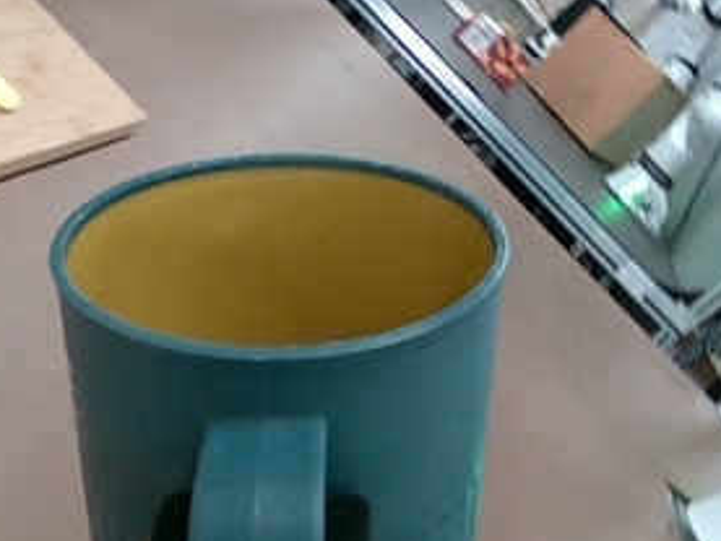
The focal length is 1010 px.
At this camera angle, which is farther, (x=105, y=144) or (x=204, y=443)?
(x=105, y=144)

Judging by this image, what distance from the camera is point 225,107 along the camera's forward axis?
92.1 centimetres

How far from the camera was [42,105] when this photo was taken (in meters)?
0.62

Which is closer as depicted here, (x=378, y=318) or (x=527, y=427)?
(x=378, y=318)

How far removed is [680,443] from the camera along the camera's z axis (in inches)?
53.07

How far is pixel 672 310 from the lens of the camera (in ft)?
7.20

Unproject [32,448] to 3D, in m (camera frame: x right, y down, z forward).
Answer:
(-0.140, 0.075, 0.434)

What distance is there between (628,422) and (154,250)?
3.643 ft

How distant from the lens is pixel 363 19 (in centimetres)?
202.6

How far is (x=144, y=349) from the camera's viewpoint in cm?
14.4

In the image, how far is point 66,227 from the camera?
0.557ft

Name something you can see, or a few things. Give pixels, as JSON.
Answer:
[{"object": "cup", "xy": [279, 347]}]

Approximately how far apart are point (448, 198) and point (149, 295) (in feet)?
0.20

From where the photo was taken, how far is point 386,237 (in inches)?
7.92

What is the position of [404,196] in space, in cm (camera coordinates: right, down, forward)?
(0.9, -1.5, 19.9)

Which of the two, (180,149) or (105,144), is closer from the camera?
(105,144)

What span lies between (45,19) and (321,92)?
0.55 metres

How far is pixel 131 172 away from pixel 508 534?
37.0cm
